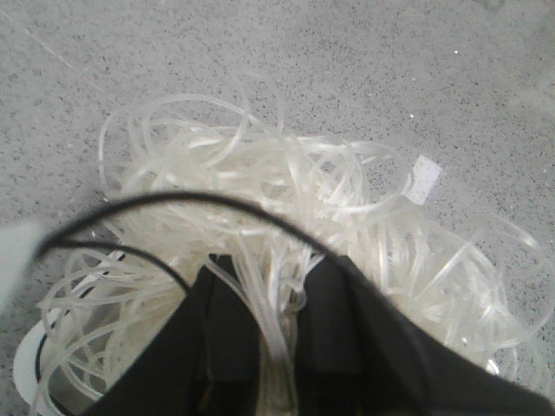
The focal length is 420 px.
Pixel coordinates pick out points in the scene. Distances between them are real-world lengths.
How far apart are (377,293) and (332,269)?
0.02 metres

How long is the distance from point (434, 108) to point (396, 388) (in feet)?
1.03

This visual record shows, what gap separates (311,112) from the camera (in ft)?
1.01

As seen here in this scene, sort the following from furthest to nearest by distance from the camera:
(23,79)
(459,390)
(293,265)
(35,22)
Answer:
(35,22), (23,79), (293,265), (459,390)

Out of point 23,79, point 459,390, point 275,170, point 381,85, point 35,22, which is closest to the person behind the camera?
point 459,390

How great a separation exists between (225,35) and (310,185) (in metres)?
0.21

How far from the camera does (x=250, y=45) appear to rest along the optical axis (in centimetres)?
32.2

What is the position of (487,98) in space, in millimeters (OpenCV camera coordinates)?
(183, -79, 373)

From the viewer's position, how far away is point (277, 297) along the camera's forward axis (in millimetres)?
98

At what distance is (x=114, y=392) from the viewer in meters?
0.06

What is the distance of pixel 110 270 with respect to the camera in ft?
0.54

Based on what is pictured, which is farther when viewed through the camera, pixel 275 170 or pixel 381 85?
pixel 381 85

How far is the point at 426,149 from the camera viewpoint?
1.059ft

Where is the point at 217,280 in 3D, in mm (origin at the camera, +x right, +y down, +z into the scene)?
(-14, 21, 99)

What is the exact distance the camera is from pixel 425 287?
15.5 centimetres

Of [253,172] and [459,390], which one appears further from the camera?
[253,172]

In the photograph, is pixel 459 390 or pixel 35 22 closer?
pixel 459 390

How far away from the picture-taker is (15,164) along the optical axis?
23.0cm

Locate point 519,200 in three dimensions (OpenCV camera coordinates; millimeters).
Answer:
(184, 9, 326)

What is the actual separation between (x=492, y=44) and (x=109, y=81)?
35.2 centimetres

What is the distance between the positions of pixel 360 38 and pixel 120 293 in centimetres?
29.1

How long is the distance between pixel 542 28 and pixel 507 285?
0.32 meters

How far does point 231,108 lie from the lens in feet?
0.93
